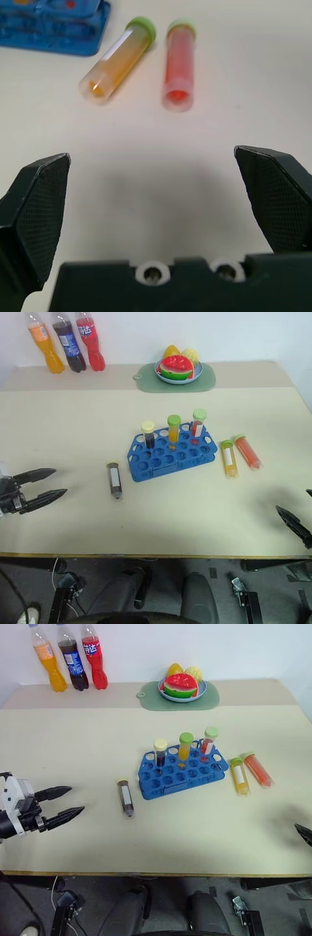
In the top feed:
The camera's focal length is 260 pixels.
**How far is the yellow tube at <118, 60> from me, looking through this camera?**
about 230 mm

**How far is pixel <54, 225> from me, looking through this camera?**
about 81 mm

**How far is pixel <112, 89> from me, looking through this camera?**
about 221 mm

**How far is pixel <36, 176> from me, looking through this camera?**
about 71 mm

**How far is pixel <147, 34> from me, looking through this camera?**
about 257 mm

**How far is pixel <106, 243> from me, looking through this camera?**
about 135 mm

**If I'm looking through this camera, how far away is pixel <123, 251>?**
about 138 mm

**What's the camera depth reading for pixel <60, 207>?**
about 88 mm

